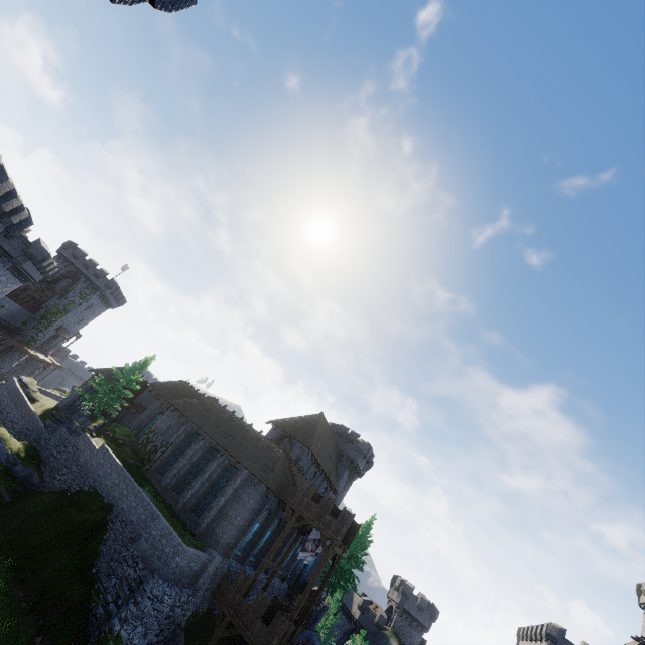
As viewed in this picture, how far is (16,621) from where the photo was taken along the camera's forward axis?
16.7 m

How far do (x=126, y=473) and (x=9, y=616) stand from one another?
978 cm

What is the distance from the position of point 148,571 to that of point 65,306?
53.8 meters

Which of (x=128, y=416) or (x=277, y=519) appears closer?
(x=277, y=519)

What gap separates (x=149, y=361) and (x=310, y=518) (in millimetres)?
24363

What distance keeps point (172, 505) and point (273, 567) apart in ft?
32.6

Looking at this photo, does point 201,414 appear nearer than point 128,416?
Yes

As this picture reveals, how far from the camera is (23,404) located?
3456 centimetres

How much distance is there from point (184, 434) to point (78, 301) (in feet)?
139

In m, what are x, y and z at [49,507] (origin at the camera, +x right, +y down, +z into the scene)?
(-20.35, 13.81, 24.08)

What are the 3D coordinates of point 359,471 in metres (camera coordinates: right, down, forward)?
(6.06, 24.47, 53.09)

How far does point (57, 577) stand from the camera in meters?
19.8

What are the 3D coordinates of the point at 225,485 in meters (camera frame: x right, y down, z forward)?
(-8.37, 14.01, 27.77)

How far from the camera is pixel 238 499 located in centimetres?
2700

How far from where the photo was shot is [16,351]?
5003 centimetres

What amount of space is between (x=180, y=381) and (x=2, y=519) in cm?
2242

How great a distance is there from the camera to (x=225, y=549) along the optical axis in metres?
25.8

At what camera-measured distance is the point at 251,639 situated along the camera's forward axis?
72.6ft

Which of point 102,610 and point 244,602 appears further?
point 244,602

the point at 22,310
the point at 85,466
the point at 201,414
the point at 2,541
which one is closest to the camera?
the point at 2,541

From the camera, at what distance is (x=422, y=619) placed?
2074 inches

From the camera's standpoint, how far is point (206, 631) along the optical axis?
2419 cm

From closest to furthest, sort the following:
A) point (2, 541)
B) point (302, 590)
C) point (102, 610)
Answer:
point (102, 610) < point (2, 541) < point (302, 590)
